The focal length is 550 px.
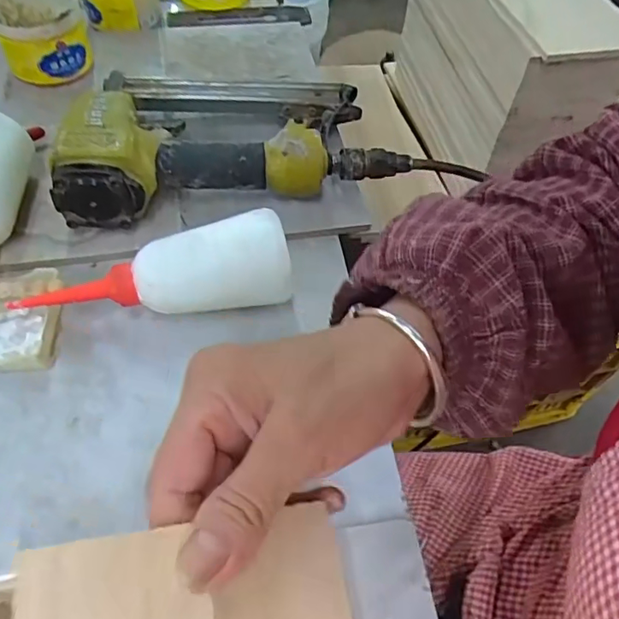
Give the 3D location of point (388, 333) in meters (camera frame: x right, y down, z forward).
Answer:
(0.029, 0.009, 0.203)

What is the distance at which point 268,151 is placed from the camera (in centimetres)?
40.7

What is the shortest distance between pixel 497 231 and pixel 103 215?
28.3cm

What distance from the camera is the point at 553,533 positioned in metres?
0.299

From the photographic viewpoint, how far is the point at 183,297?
35.8 centimetres

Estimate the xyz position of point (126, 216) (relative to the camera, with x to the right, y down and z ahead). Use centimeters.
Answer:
(-13.2, -6.7, 39.7)

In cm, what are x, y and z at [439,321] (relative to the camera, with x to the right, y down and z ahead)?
(5.0, 0.4, 21.2)

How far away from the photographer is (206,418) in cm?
18.6

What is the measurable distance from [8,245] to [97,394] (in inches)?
5.49

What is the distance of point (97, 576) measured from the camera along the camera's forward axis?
0.164m

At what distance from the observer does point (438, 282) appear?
221 millimetres

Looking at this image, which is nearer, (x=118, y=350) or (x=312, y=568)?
(x=312, y=568)

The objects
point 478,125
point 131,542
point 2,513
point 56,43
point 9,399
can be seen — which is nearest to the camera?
point 131,542

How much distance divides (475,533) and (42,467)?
0.270 metres

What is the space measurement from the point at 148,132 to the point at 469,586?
1.235ft

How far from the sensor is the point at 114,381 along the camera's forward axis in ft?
1.166

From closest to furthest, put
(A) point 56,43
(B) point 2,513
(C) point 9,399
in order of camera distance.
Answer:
1. (B) point 2,513
2. (C) point 9,399
3. (A) point 56,43

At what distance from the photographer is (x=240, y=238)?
348mm

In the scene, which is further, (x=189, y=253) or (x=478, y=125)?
(x=478, y=125)

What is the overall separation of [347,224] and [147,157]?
15.7cm

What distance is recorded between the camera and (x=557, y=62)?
0.432 metres

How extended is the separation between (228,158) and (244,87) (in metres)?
0.105

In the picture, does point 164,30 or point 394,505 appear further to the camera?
point 164,30
